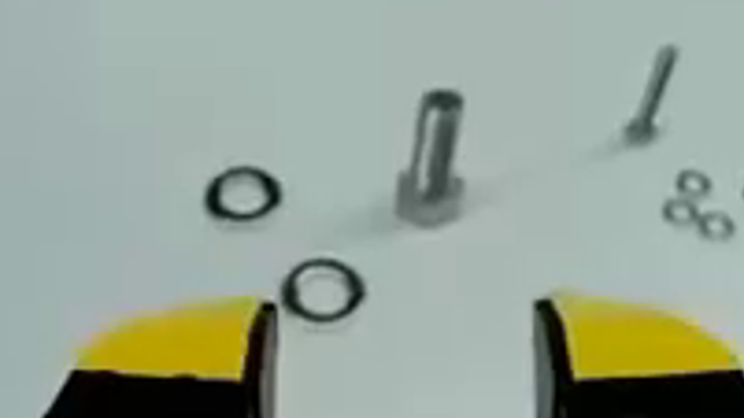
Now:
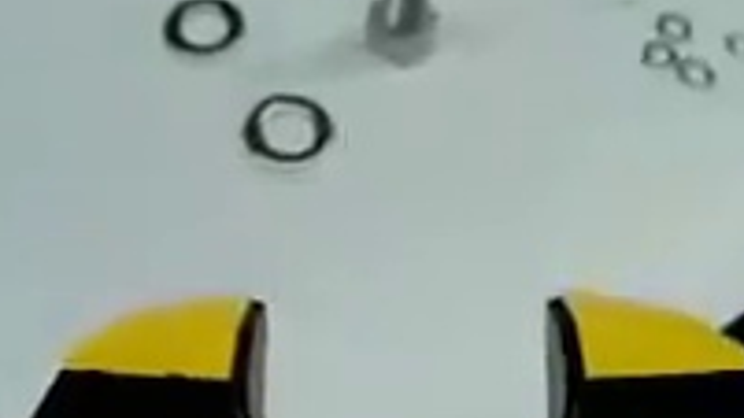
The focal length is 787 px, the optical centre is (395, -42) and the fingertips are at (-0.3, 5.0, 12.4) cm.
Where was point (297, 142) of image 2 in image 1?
[332, 303]
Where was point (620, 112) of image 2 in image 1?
[642, 266]
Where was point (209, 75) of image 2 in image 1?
[247, 241]
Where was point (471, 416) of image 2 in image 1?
out of view
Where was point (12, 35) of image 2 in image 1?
[57, 195]
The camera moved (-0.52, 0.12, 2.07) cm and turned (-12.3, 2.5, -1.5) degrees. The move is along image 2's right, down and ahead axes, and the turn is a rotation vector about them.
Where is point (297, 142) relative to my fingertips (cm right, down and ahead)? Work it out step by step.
In image 1: (332, 303)
Lens distortion: too large to triangulate
Depth: about 31.1 cm
Right of the camera: about -3.9 cm
Down from the camera: about 7.5 cm
Offset = (right, down, depth) - fingertips = (-3.9, 7.5, 31.1) - (-0.3, 5.0, 12.4) = (-3.6, 2.5, 18.7) cm
Between the fingers? no
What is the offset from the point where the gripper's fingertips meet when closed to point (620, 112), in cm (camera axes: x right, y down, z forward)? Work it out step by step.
In image 1: (642, 266)
Lens distortion: too large to triangulate
Depth: about 34.1 cm
Right of the camera: about 10.2 cm
Down from the camera: about 7.0 cm
Offset = (right, down, depth) - fingertips = (10.2, 7.0, 34.1) - (-0.3, 5.0, 12.4) = (10.5, 2.0, 21.7) cm
Between the fingers? no
